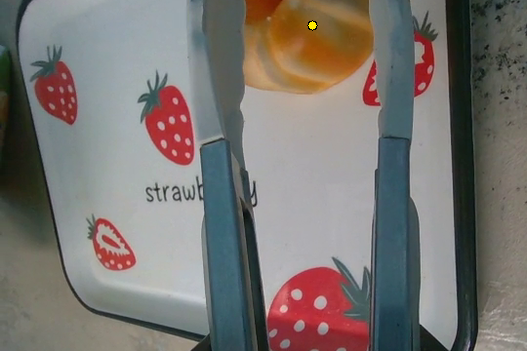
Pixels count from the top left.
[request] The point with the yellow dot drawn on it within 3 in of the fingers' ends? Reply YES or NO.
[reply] NO
